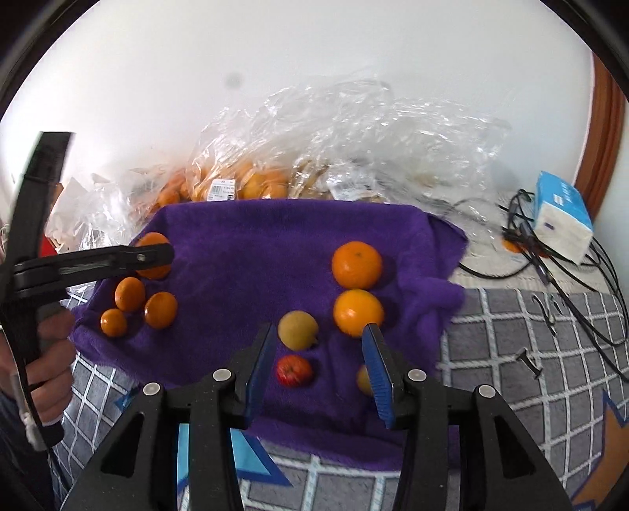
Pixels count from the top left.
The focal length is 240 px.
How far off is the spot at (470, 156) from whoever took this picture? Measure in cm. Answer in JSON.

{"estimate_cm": 23.0}

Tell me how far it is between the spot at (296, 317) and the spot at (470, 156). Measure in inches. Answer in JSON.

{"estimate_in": 10.6}

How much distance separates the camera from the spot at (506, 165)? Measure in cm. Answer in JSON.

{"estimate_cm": 28.3}

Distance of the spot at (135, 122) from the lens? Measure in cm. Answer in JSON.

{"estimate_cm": 33.5}

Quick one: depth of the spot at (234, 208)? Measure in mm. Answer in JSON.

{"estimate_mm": 260}

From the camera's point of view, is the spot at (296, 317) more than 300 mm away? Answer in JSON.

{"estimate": false}

